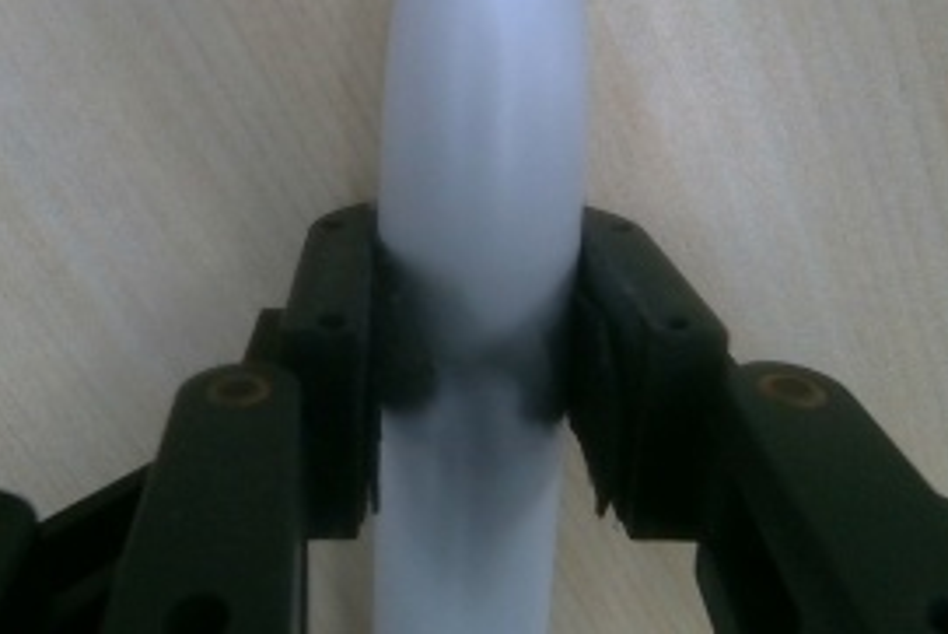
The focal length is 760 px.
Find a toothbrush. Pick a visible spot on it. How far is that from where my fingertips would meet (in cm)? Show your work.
Where the fingertips would meet: at (457, 257), depth ~ 11.2 cm
Toothbrush: at (484, 82), depth ~ 7.5 cm
Forward = object depth - fingertip depth = 7.5 - 11.2 = -3.7 cm
Right of the fingertips ~ 0.0 cm
Down from the fingertips ~ -1.9 cm
Straight-line distance = sqrt(forward**2 + right**2 + down**2) = sqrt((-3.7)**2 + 0.0**2 + (-1.9)**2) = 4.2 cm
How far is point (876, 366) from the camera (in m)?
0.12
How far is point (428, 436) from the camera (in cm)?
8.4
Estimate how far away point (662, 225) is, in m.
0.11
